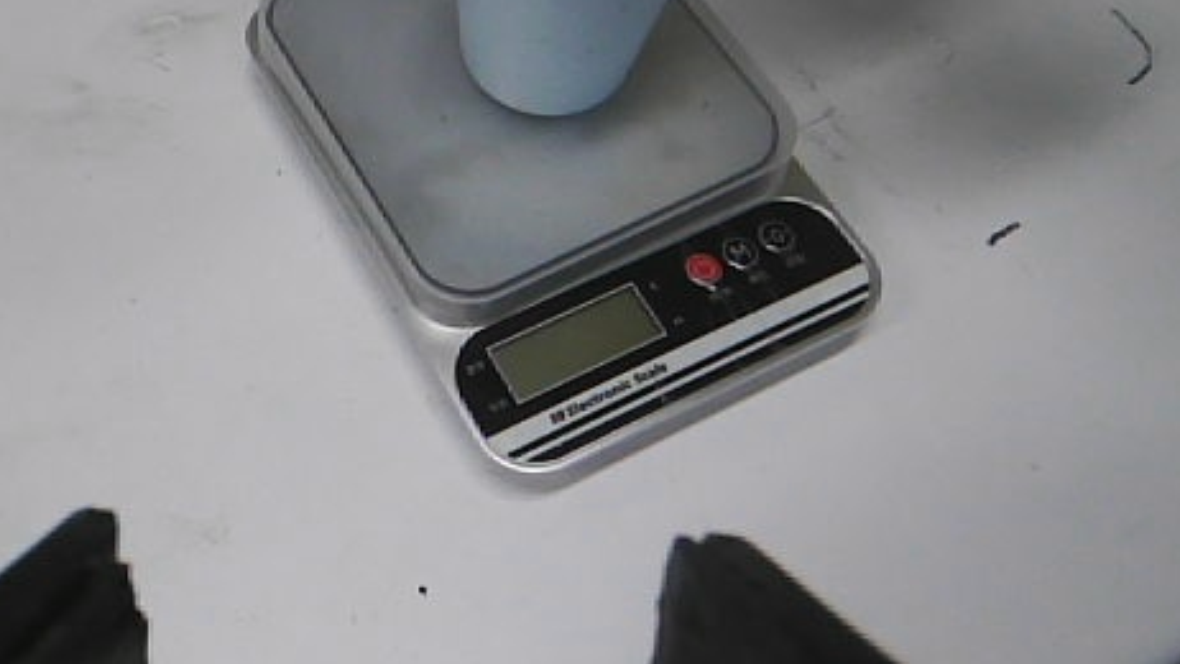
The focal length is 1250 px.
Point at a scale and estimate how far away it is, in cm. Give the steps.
Location: (614, 266)
Opposite edges: (381, 261), (745, 58)
Size in pixels = √((745 − 381)² + (261 − 58)²) = 417 px
Actual size ≈ 14.5 cm
Depth = focal length × actual size ÷ size in pixels = 1250 × 14.5 ÷ 417 = 43.5 cm
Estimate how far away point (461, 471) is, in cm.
39.2
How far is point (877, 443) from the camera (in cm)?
40.2
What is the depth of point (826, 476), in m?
0.396
